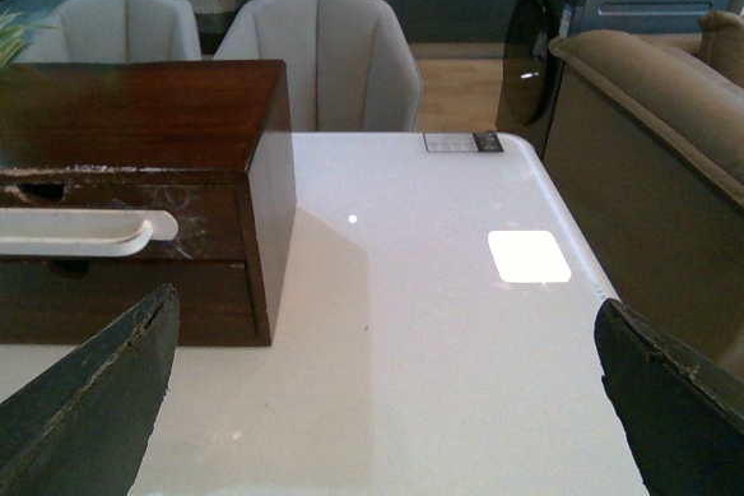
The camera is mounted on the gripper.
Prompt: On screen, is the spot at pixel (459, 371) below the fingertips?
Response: yes

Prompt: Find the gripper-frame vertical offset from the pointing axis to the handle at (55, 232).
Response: down 17.2 centimeters

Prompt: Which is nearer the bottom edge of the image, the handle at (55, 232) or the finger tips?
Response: the finger tips

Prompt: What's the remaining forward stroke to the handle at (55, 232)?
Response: roughly 27.8 centimeters

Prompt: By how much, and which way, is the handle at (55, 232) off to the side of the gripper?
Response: left 25.6 centimeters

